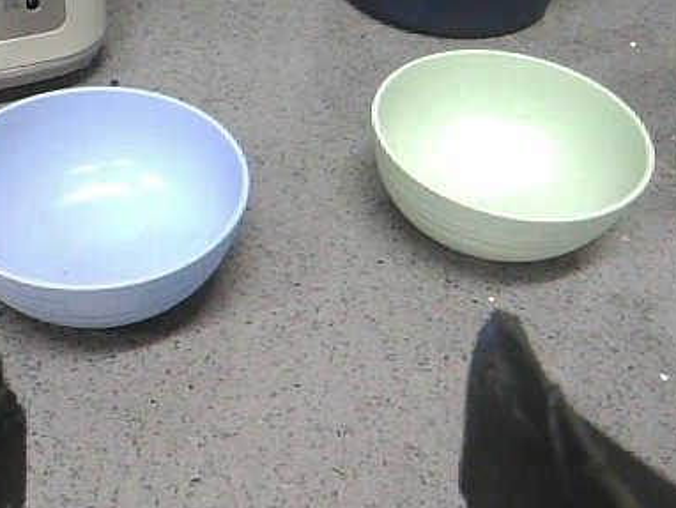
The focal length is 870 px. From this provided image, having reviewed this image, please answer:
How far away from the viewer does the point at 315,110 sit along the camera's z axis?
51.7cm

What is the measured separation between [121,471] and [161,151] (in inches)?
6.34

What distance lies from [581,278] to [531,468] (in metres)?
0.353

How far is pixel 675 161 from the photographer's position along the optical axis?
0.517 metres

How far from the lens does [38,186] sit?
0.410 metres

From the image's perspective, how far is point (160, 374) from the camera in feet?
1.215

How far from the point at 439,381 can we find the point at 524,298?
6.9 cm

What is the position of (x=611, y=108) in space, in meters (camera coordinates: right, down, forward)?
(0.136, -0.073, 0.450)

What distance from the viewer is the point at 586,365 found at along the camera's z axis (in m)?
0.402

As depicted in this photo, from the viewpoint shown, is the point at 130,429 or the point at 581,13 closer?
the point at 130,429

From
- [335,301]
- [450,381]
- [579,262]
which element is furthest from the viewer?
[579,262]

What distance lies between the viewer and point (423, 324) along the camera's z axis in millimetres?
407

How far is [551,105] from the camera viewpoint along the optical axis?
0.472 metres

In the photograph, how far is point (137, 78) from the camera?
1.707 ft

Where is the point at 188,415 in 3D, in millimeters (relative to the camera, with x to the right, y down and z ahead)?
(-62, 66, 358)

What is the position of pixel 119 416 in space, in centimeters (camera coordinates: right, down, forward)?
(-8.9, 6.7, 35.3)

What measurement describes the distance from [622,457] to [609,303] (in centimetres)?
34.9

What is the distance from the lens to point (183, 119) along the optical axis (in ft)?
1.359

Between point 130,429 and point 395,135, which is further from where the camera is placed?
point 395,135

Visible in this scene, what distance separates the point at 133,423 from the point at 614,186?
9.89 inches

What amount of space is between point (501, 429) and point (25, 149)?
1.140 ft

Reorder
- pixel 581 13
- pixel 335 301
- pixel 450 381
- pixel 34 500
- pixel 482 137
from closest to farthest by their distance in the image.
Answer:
pixel 34 500 < pixel 450 381 < pixel 335 301 < pixel 482 137 < pixel 581 13
